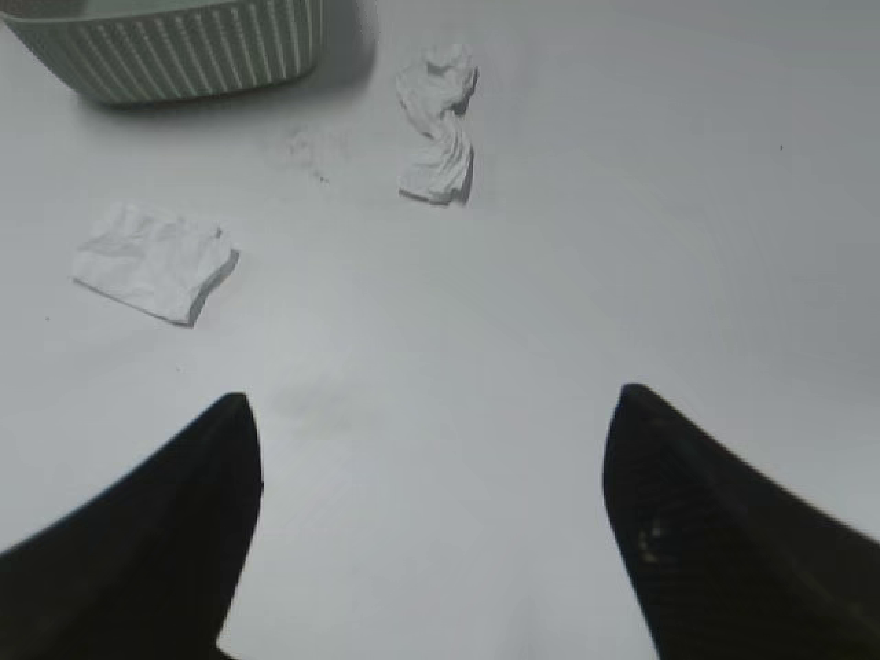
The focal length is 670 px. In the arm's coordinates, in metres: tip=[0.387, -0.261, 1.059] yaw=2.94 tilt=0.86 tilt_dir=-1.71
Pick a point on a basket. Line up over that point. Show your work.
Basket: pixel (180, 57)
Where the gripper would land: (465, 559)
Offset right in the image ≈ -0.170 m
Offset up in the image ≈ 0.295 m
Image right, in the arm's axes = (cos(yaw), sin(yaw)) = (cos(2.94), sin(2.94)) = (-0.980, 0.200)
Image up, in the arm's axes = (-sin(yaw), cos(yaw)) = (-0.200, -0.980)
Move = offset right × image right + offset up × image up = -0.170 × (-0.980, 0.200) + 0.295 × (-0.200, -0.980) = (0.108, -0.323) m
Goal = tip + move = (0.387, -0.261) + (0.108, -0.323) = (0.495, -0.584) m
Distance to move = √(0.108² + (-0.323)²) = 0.341 m
Lined up already (within 0.02 m)? 0.341 ≥ 0.02, so no
